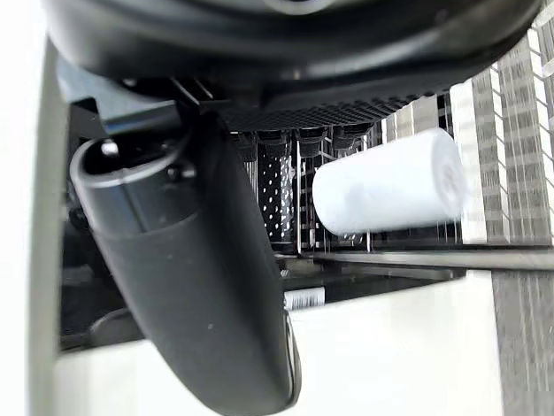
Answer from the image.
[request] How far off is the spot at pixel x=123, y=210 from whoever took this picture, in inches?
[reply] 1.8 inches
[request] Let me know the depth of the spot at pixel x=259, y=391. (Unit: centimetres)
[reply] 7.9 centimetres
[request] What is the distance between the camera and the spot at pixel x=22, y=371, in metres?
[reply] 0.129 metres
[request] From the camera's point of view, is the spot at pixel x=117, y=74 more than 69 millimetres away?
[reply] no
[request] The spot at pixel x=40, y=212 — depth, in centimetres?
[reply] 13.6 centimetres
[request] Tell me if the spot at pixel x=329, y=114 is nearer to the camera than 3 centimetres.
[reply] no
